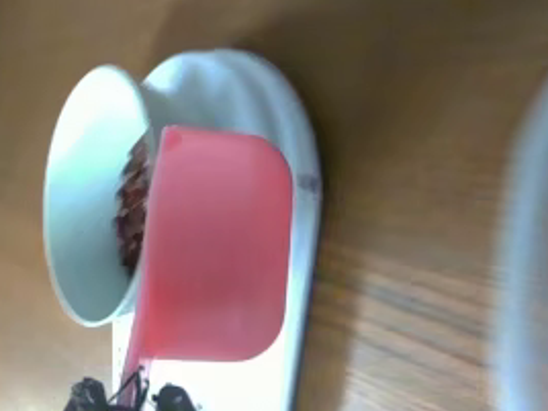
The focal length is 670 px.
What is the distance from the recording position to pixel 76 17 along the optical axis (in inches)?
21.39

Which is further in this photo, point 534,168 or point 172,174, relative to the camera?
point 534,168

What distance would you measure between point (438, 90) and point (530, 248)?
0.122 metres

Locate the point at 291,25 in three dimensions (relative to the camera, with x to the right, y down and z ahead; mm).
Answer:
(8, -89, 331)

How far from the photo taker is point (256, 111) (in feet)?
0.970

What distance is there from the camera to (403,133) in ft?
0.913

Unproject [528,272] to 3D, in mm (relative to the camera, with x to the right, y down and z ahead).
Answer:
(54, 14, 158)

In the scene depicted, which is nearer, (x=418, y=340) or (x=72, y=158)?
(x=418, y=340)

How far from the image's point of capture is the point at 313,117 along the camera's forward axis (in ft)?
1.039

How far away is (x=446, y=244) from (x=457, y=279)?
13 millimetres

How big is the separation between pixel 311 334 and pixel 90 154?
148 mm

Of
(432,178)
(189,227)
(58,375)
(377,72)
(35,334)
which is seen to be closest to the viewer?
(189,227)

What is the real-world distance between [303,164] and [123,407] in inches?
8.66

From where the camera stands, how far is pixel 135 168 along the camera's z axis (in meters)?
0.350

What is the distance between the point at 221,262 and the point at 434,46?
181mm

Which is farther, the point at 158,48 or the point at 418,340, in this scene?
the point at 158,48

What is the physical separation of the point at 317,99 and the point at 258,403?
0.141 meters

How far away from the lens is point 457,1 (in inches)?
10.32

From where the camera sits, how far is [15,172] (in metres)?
0.642

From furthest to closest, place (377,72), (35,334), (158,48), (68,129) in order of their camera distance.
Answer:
1. (35,334)
2. (158,48)
3. (68,129)
4. (377,72)

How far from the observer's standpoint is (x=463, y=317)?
255 millimetres

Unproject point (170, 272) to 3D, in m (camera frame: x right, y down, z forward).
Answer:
(-0.018, 0.012, 0.116)

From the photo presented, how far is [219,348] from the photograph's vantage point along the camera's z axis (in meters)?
0.119
